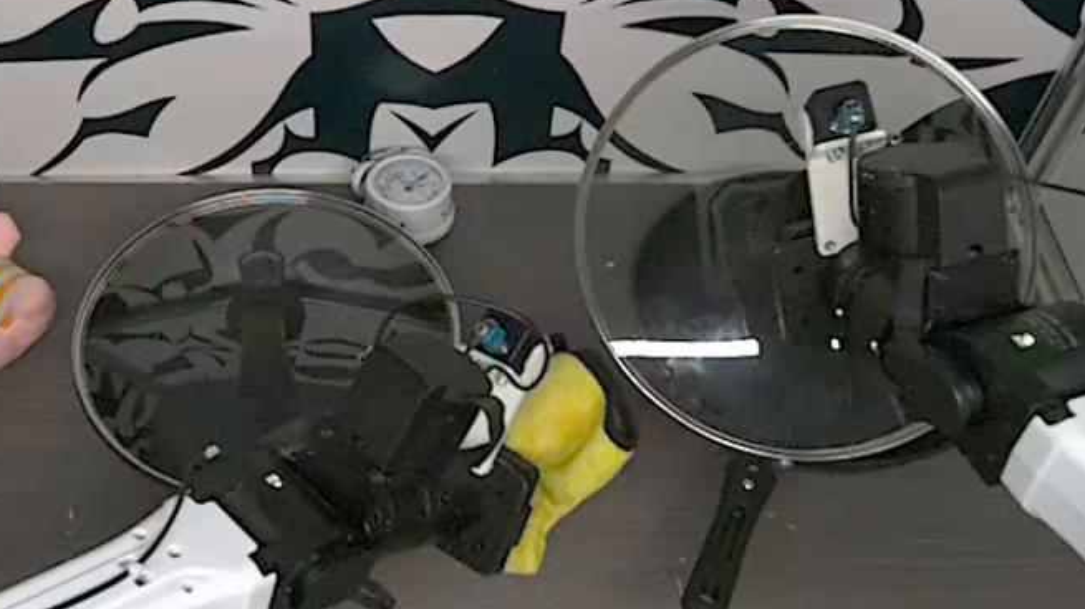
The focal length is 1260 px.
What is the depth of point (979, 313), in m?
0.61
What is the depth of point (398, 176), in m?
1.19
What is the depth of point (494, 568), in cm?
72.6
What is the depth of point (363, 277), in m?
1.22
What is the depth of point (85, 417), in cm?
95.1
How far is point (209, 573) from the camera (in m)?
0.55
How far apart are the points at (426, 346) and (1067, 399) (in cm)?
29.5
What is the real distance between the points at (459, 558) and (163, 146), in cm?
65.4
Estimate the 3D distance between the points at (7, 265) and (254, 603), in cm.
61.9
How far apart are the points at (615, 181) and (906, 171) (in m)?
0.66
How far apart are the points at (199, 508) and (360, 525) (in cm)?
8.8
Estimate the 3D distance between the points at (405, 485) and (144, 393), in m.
0.60
